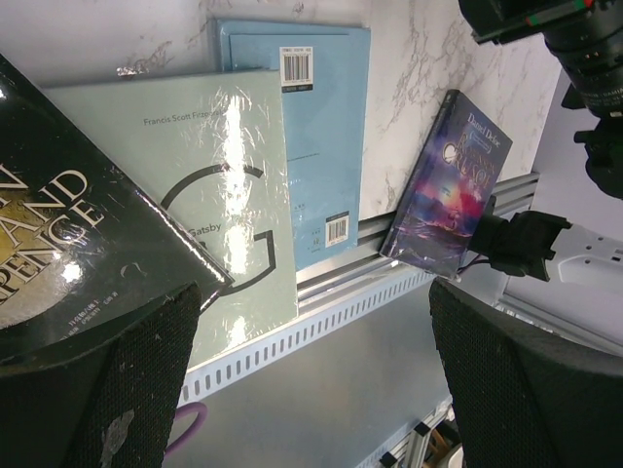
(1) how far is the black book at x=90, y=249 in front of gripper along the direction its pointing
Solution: 5.1 cm
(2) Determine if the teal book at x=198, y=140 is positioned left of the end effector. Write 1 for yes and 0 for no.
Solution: 1
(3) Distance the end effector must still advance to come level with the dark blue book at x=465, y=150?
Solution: 31.4 cm
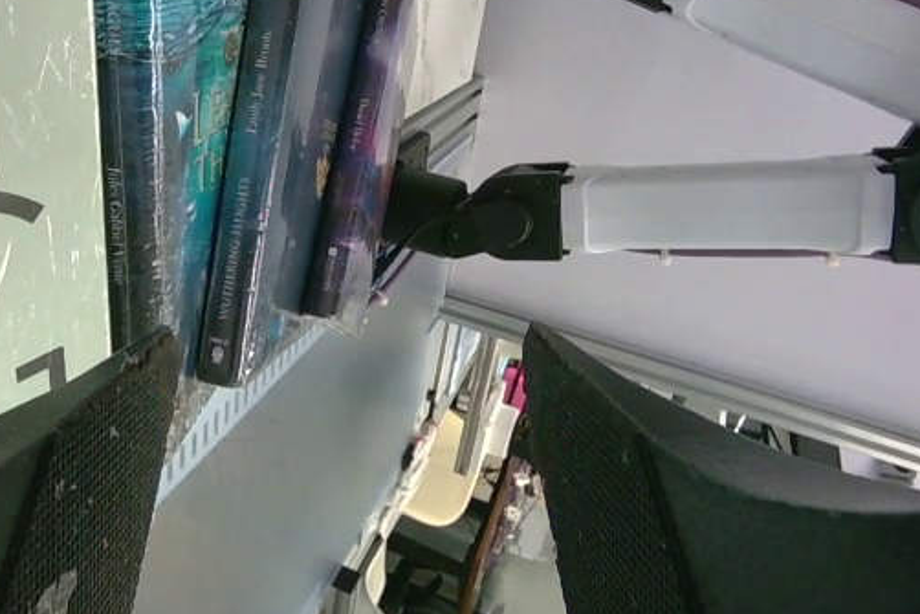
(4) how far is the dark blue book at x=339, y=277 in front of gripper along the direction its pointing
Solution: 12.9 cm
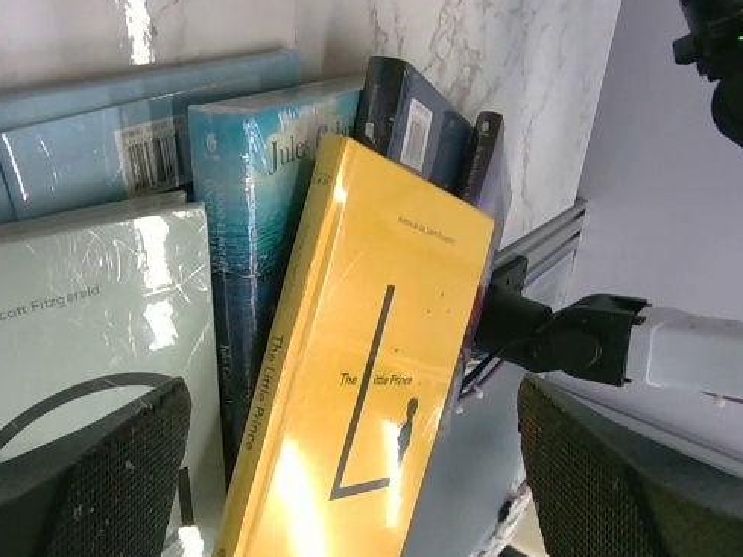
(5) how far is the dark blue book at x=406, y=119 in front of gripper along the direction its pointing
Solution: 17.2 cm
